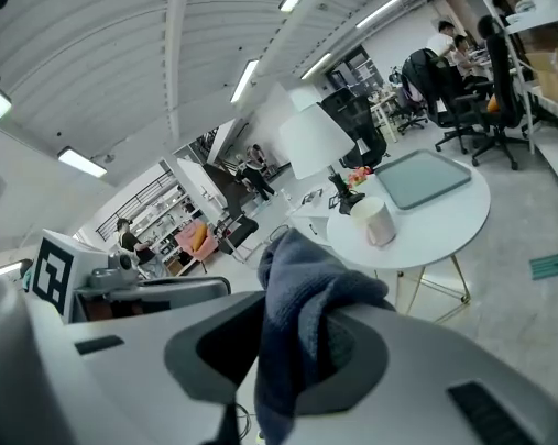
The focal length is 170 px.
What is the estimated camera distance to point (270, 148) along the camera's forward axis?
4.83 meters

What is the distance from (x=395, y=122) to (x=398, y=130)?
27.4cm

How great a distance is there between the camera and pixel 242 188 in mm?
4155

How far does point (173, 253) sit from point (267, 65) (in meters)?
4.42

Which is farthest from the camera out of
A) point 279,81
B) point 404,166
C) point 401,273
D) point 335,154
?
point 279,81

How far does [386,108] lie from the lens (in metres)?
2.49

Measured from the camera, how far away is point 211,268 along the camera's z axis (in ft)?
9.15

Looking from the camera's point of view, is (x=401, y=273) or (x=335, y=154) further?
(x=401, y=273)

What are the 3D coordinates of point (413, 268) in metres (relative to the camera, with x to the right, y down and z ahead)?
(0.253, 0.092, 0.263)

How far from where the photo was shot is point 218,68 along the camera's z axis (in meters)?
2.08

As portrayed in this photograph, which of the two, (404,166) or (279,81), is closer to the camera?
(404,166)

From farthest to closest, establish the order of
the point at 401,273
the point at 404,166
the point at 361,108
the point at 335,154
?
the point at 361,108 > the point at 401,273 > the point at 404,166 > the point at 335,154

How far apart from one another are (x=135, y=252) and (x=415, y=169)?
2.49 meters

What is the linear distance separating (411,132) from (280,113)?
10.967ft

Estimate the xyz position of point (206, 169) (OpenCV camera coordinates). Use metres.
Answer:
(-2.143, -1.537, 4.496)

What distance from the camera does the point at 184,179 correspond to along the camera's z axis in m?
3.39

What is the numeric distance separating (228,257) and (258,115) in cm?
408.6

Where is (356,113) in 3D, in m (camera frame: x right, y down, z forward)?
(0.718, -0.992, 1.268)

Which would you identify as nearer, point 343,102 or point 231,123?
point 343,102

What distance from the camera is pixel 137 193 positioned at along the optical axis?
3162 mm

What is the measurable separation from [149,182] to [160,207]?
806 mm

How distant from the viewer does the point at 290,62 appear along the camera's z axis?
119.70 inches

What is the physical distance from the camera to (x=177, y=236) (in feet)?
9.13
